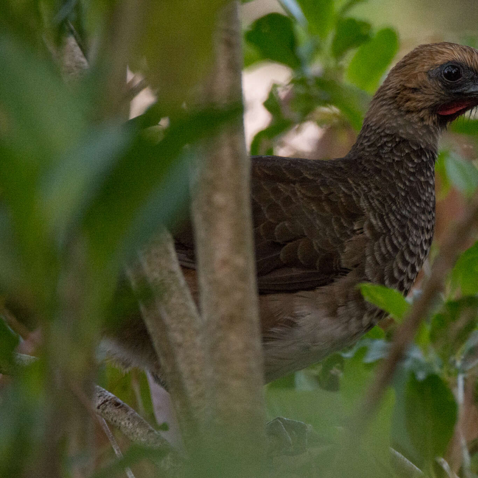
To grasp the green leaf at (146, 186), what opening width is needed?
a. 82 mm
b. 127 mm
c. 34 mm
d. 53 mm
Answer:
c
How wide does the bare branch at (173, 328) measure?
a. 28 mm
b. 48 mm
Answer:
a
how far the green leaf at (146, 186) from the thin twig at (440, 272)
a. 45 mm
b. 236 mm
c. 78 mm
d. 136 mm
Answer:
d
